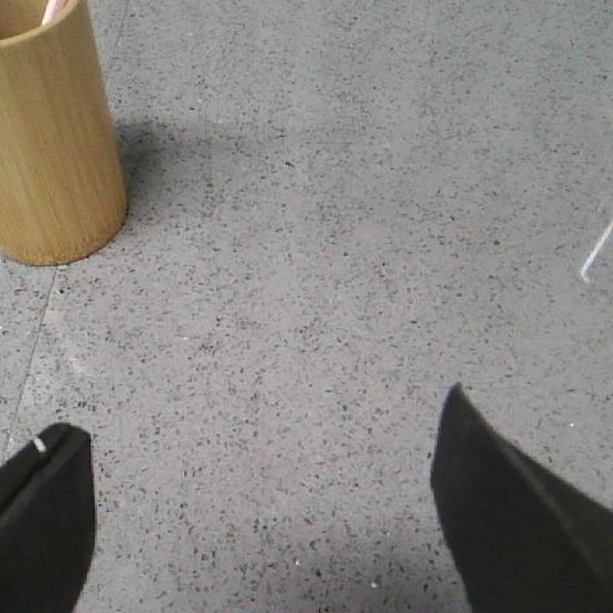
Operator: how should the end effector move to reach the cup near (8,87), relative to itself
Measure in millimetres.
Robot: Approximately 97 millimeters left, 58 millimeters up and 159 millimeters forward.
